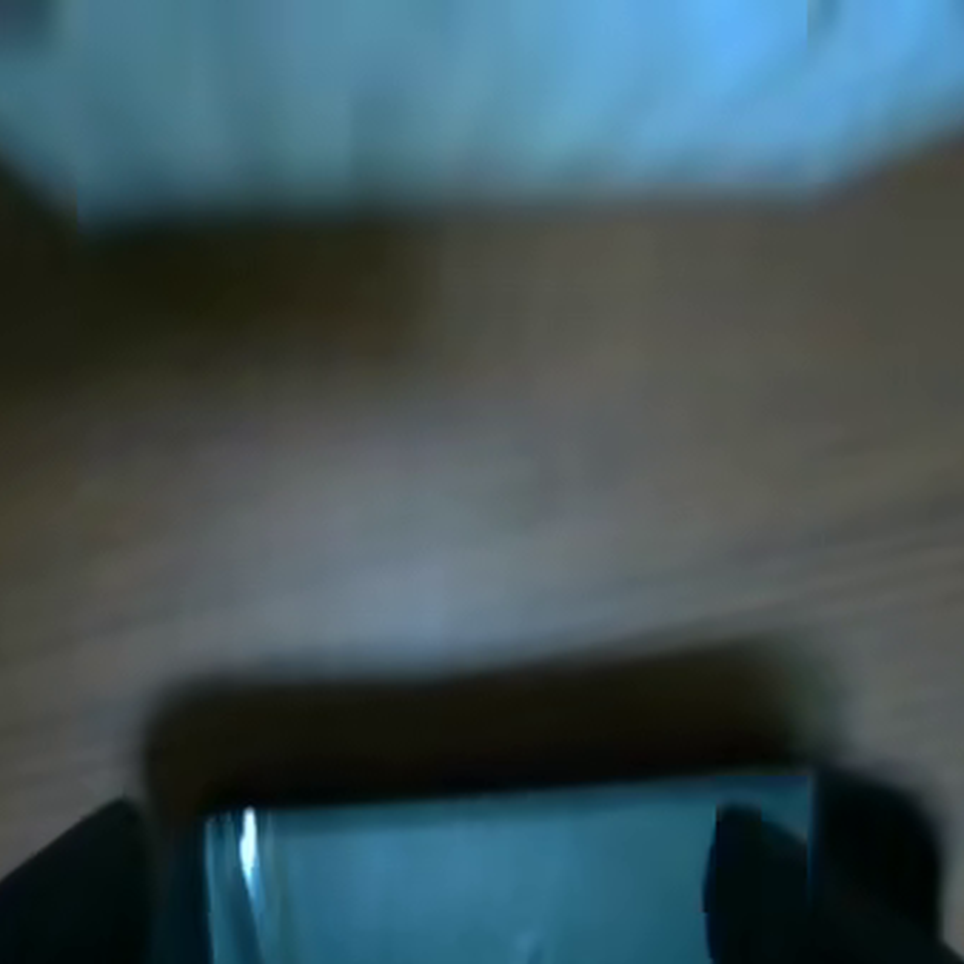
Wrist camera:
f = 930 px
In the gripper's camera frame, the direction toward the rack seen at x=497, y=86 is up.
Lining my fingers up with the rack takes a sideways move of 0.6 cm to the right.
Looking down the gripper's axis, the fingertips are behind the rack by 15.3 cm.
